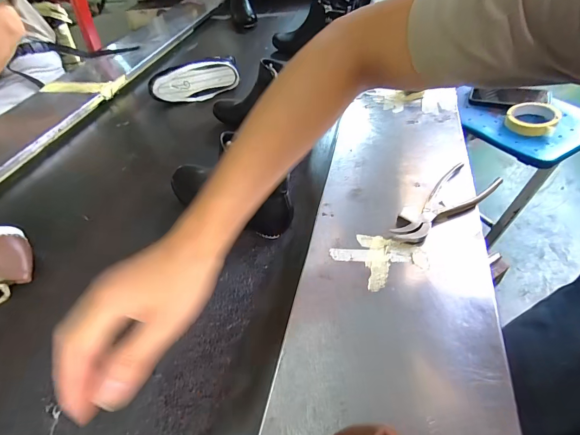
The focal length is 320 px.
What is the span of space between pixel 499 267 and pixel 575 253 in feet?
1.276

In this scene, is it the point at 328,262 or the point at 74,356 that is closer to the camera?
the point at 74,356

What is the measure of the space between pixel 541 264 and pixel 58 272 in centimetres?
142.8

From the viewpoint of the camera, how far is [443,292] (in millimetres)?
376

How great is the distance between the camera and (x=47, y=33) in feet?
3.281

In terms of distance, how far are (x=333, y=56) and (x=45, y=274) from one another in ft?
1.742

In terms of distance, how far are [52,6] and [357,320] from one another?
136.7 cm

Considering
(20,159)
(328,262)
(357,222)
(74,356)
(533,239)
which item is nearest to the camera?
(74,356)

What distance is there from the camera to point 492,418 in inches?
11.47

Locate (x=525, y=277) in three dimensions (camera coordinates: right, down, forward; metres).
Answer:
(0.824, 0.209, 1.135)

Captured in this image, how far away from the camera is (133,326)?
0.857 feet

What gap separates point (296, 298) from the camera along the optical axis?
39.7 cm

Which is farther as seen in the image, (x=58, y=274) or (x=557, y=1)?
(x=58, y=274)

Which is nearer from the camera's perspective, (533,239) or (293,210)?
(293,210)

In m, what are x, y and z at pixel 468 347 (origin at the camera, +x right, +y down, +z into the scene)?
(0.183, 0.134, 0.332)

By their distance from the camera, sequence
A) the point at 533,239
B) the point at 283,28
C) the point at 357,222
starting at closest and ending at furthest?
1. the point at 357,222
2. the point at 533,239
3. the point at 283,28

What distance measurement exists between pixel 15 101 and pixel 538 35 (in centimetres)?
118.0

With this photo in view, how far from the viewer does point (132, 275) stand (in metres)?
0.268

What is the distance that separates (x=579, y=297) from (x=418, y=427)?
1.167 ft

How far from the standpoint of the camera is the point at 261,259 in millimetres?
486

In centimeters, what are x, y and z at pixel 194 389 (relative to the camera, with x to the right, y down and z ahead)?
(-10.9, 19.7, 36.9)

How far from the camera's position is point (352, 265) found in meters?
0.418

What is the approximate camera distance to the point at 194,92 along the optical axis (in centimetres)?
87.0
